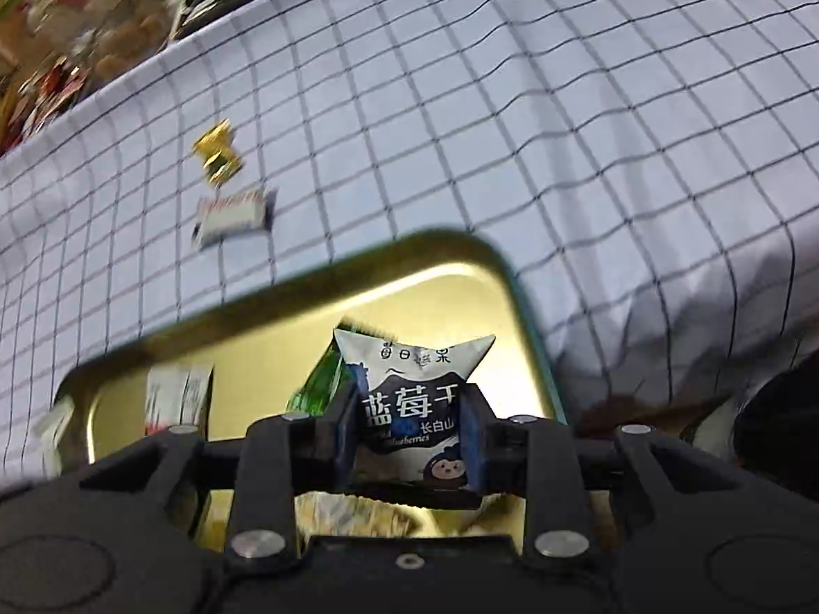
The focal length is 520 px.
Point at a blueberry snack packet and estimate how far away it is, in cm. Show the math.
Location: (410, 389)
Endpoints: (408, 483), (414, 346)
Apparent size = sqrt((414 - 408)^2 + (483 - 346)^2) = 137 px
Actual size ≈ 3.6 cm
Distance = focal length * actual size / apparent size = 520 * 3.6 / 137 = 13.7 cm
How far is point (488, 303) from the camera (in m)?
0.25
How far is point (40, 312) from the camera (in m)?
0.39
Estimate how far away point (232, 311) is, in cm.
26.6
